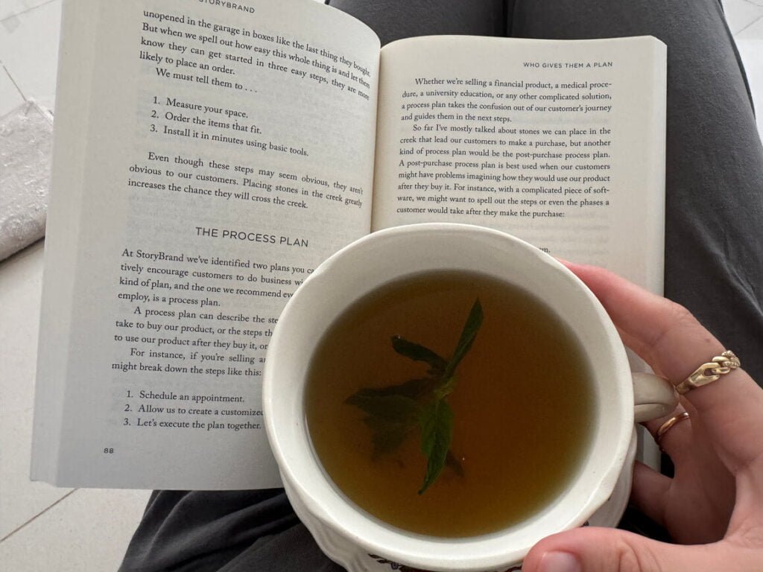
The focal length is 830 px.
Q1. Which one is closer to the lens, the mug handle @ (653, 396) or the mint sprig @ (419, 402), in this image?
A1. The mug handle

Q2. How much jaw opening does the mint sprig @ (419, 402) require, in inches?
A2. Approximately 1.4 inches

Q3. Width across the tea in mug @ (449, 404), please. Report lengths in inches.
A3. Approximately 3.7 inches

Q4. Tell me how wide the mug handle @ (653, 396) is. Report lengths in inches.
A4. Approximately 0.6 inches

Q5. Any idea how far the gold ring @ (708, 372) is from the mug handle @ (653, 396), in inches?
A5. Approximately 1.2 inches

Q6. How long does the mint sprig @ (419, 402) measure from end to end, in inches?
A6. Approximately 2.9 inches

